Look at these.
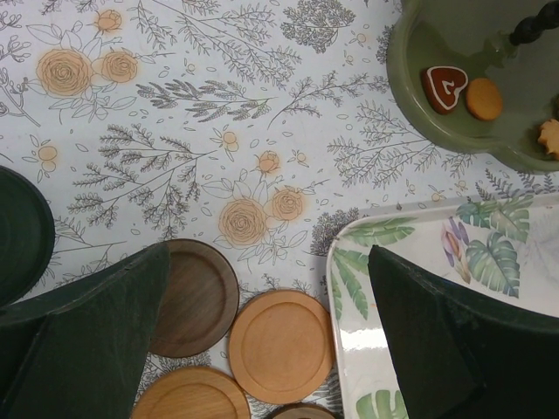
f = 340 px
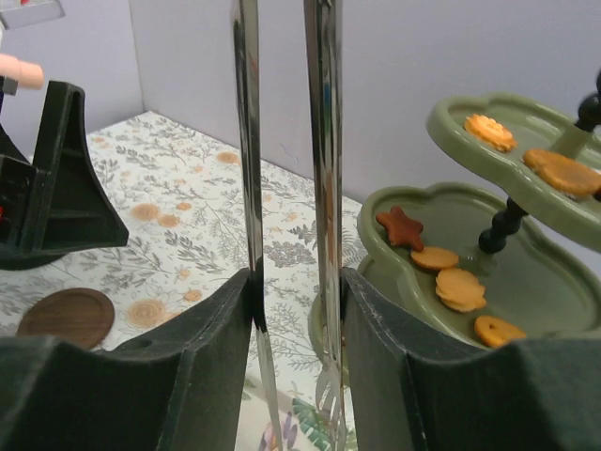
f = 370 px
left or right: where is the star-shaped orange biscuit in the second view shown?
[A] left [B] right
B
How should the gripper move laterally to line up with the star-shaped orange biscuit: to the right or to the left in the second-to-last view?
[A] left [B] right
B
